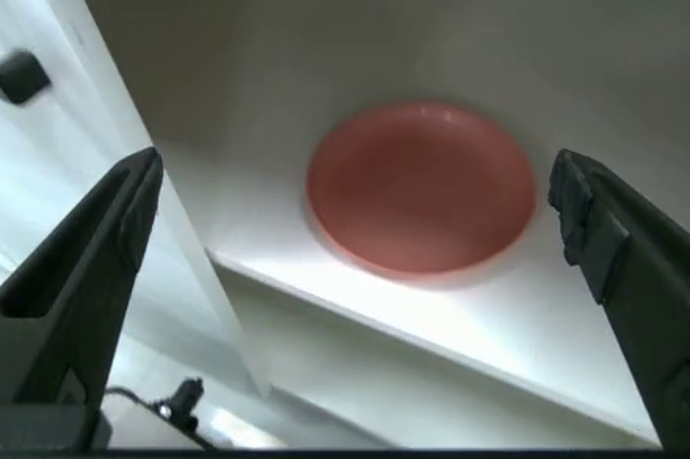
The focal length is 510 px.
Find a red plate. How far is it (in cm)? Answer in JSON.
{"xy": [417, 182], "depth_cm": 36.6}
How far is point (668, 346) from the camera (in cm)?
8.1
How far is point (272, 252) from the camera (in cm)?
35.8
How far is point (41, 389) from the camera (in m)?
0.068
